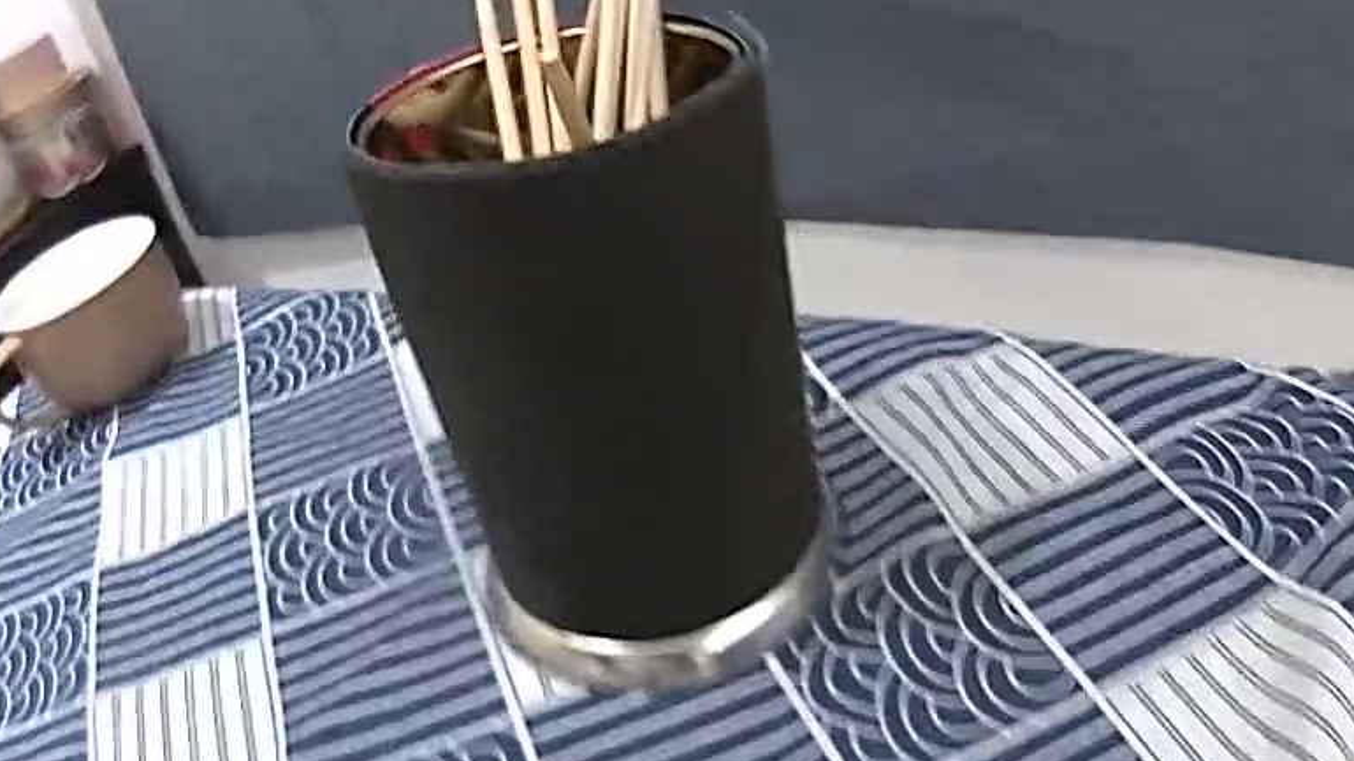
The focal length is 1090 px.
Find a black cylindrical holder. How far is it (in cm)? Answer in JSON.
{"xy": [591, 306], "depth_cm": 24.1}
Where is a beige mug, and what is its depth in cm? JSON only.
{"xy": [94, 315], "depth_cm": 46.7}
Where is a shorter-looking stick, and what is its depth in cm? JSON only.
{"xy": [503, 116], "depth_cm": 28.9}
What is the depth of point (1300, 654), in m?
0.271
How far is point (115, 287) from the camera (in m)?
0.470
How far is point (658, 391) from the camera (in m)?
0.260
